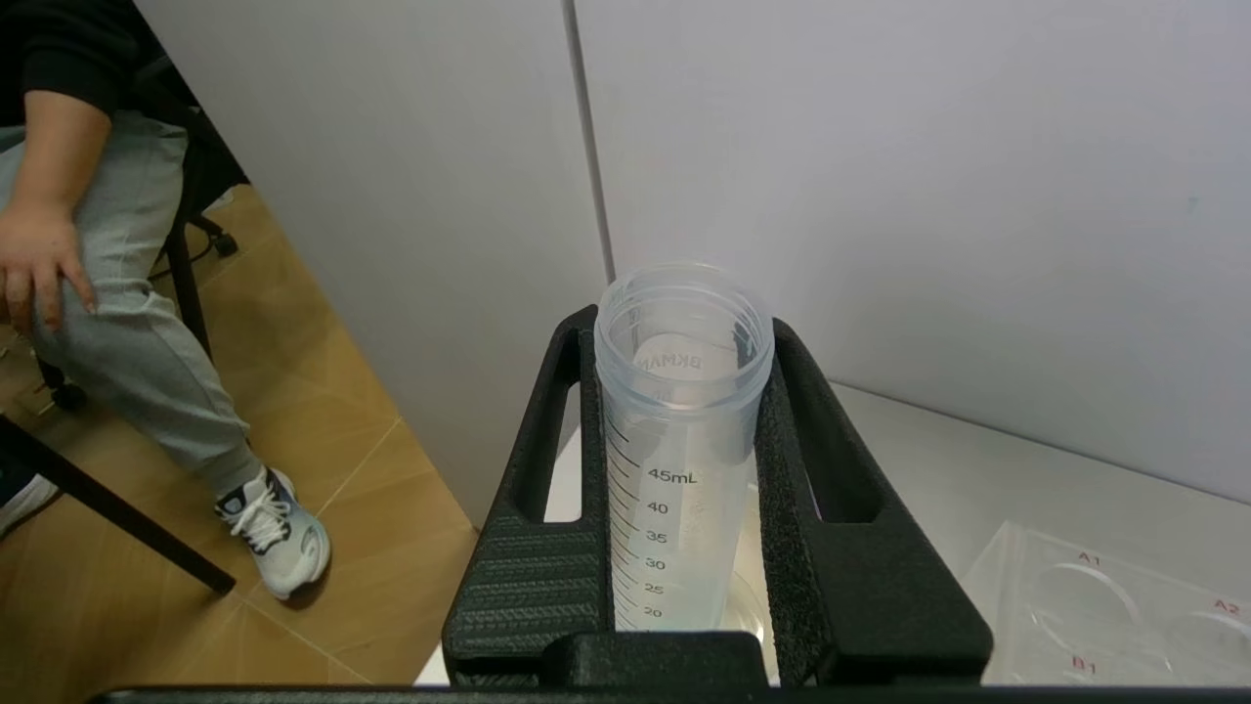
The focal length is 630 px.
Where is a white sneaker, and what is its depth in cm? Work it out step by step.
Location: (280, 533)
Endpoints: (244, 485), (314, 582)
Span in the image = sqrt((314 - 244)**2 + (582 - 485)**2) = 120 px
Real span ~ 22.7 cm
Depth = focal length * real span / span in the image = 630 * 22.7 / 120 = 119.2 cm
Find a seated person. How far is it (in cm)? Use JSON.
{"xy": [98, 264], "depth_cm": 93.0}
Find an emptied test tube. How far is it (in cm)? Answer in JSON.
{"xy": [679, 429], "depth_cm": 10.9}
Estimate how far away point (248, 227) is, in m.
2.05
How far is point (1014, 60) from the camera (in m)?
0.21
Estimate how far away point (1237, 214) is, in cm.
21.4
